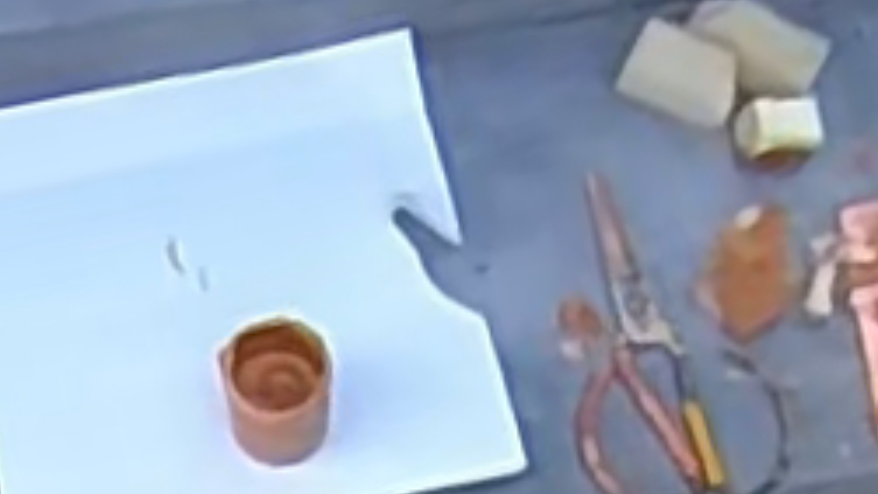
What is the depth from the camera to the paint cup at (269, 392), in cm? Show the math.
Opposite edges: (278, 317), (278, 468)
Real size across the view: about 8.0 cm
Size in pixels = 468 - 317 = 151 px
Focal length: about 2060 px
Distance = focal length * real size / size in pixels = 2060 * 8.0 / 151 = 109.1 cm
